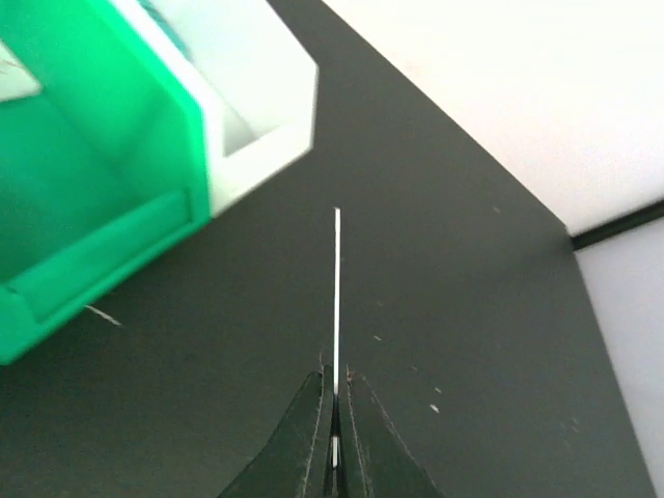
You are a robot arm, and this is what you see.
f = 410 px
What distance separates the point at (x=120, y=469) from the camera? About 18.2 cm from the camera.
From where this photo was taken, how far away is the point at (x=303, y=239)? Estimated at 32.0 cm.
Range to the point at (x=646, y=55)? It's about 56.9 cm away.
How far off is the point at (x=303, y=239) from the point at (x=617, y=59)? The distance is about 56.7 cm.
